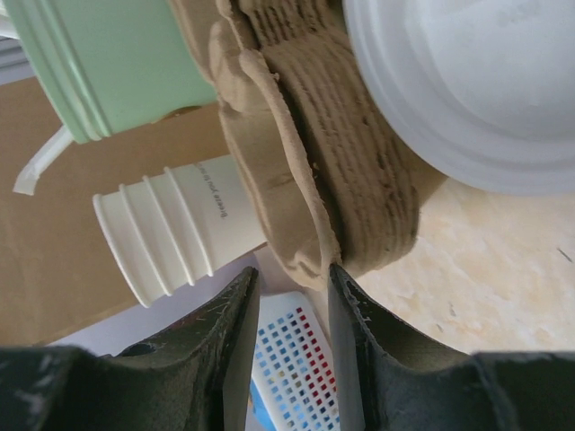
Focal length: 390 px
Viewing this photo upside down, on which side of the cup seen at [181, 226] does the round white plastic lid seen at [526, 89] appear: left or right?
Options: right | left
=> left
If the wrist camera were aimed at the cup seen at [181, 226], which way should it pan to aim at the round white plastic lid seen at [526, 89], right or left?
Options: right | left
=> right
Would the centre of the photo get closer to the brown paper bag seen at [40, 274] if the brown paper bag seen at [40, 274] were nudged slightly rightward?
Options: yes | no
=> yes
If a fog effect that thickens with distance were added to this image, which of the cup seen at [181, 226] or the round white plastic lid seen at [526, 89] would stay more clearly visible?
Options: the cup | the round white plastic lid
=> the round white plastic lid
